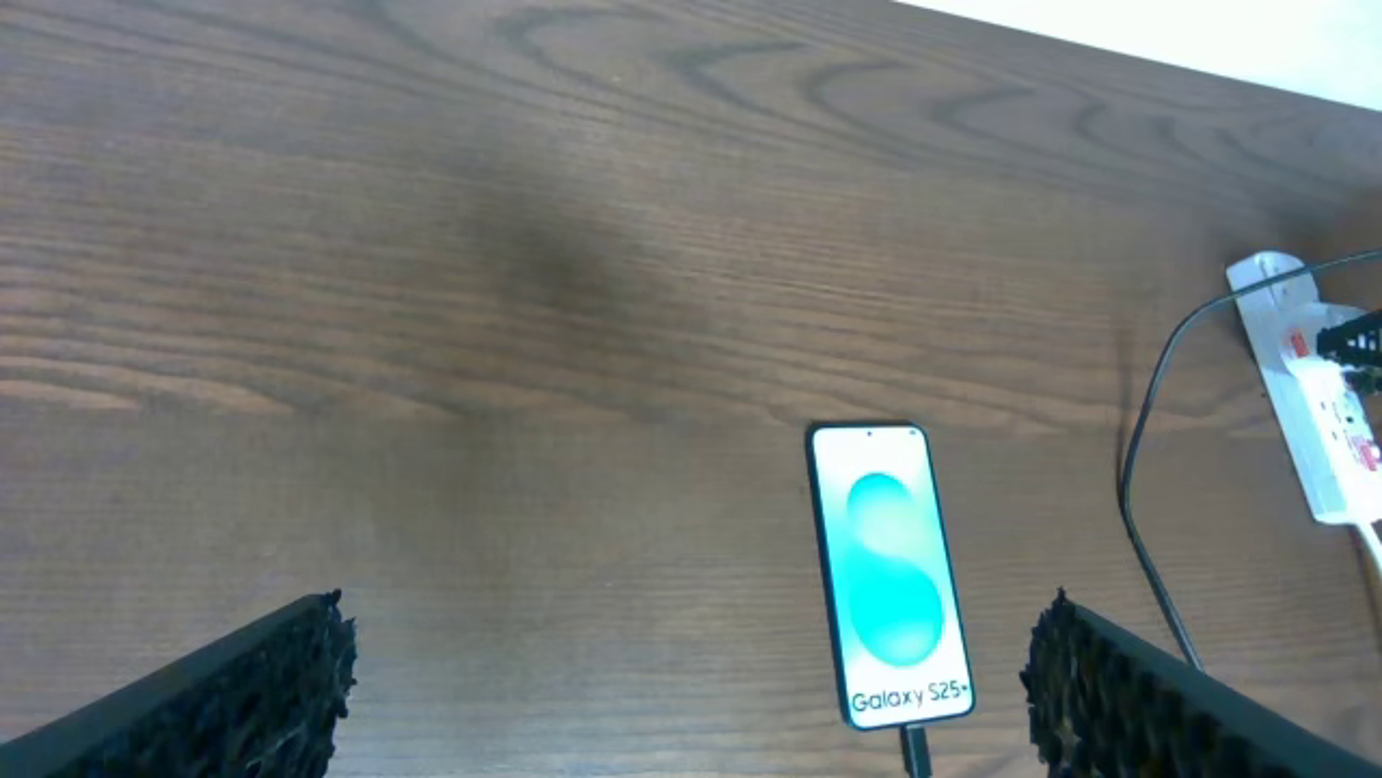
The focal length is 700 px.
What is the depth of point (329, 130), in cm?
37.6
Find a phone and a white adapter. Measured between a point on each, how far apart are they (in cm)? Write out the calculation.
Phone: at (903, 677), depth ≈ 36.0 cm
White adapter: at (1331, 444), depth ≈ 48.7 cm
Difference across the image ≈ 35.6 cm
Depth difference = 48.7 - 36.0 = 12.7 cm
Distance = √(difference across the image² + depth difference²) = √(35.6² + 12.7²) = 37.8 cm
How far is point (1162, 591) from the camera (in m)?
0.432
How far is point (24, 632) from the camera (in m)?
0.270
